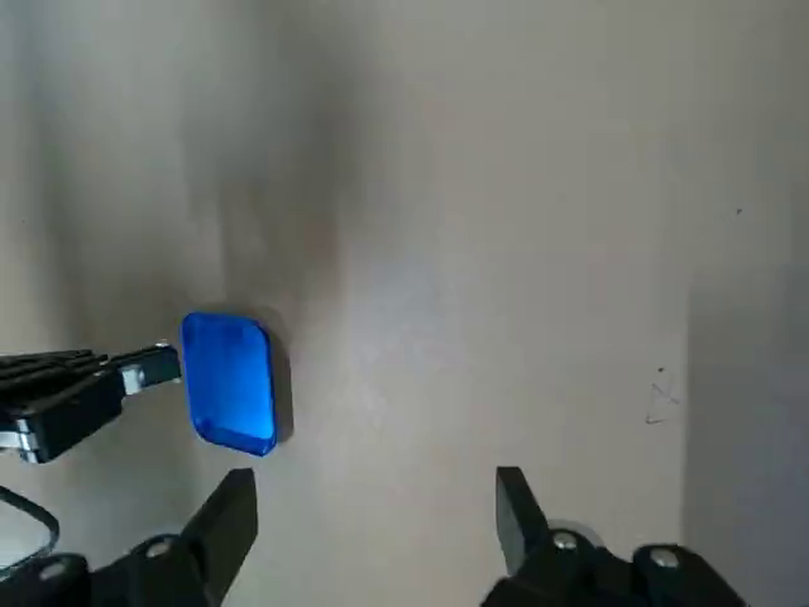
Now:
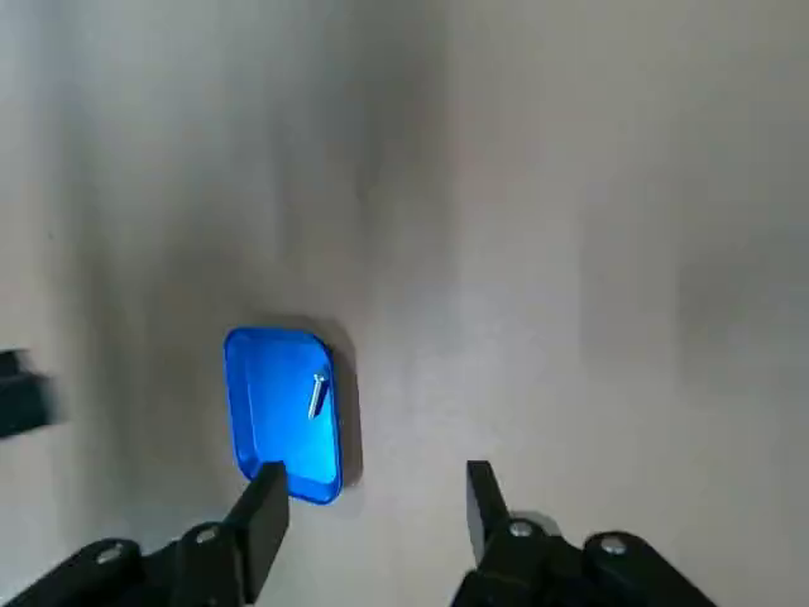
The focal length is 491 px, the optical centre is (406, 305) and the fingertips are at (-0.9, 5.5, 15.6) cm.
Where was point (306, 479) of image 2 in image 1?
[246, 435]
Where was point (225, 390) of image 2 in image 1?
[182, 364]
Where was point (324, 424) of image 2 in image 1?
[263, 394]
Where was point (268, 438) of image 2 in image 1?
[219, 404]
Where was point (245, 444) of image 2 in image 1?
[200, 410]
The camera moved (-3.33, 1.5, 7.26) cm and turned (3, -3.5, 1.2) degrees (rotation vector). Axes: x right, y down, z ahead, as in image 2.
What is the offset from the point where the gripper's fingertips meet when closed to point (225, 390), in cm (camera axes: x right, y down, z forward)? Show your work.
Same point in image 1: (182, 364)
Lens distortion: small
With the camera's turn undone = (182, 364) rotated by (-3, 3.5, -1.2) degrees = (217, 393)
Parallax in x = 217 − 225 = -8 px, too small to triangulate
Depth by eye ≈ 32.7 cm
Right of the camera = (x − centre x) × depth / focal length = (225 − 406) × 32.7 / 491 = -12.1 cm
Down from the camera = (y − centre y) × depth / focal length = (390 − 305) × 32.7 / 491 = 5.7 cm
From the fingertips = (right, down, depth) − fingertips = (-12.1, 5.7, 32.7) − (-0.9, 5.5, 15.6) = (-11.2, 0.2, 17.1) cm
Between the fingers? no
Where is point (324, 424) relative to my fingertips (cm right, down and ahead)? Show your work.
Same point in image 1: (263, 394)
Lens distortion: small
With the camera's turn undone = (263, 394) rotated by (-3, 3.5, -1.2) degrees = (296, 422)
Parallax in x = 296 − 324 = -28 px
Pixels from centre = 296 − 406 = -110 px
Depth = (focal length × move right − pixels from centre × move ahead) / parallax = (491 × (-3.33) − (-110) × 7.26) / (-28) = (-1635.03 − (-798.6)) / (-28) = -836.43 / (-28) = 29.9 cm
Right of the camera = (x − centre x) × depth / focal length = (324 − 406) × 29.9 / 491 = -5.0 cm
Down from the camera = (y − centre y) × depth / focal length = (424 − 305) × 29.9 / 491 = 7.2 cm
From the fingertips = (right, down, depth) − fingertips = (-5.0, 7.2, 29.9) − (-0.9, 5.5, 15.6) = (-4.1, 1.7, 14.3) cm
Between the fingers? no
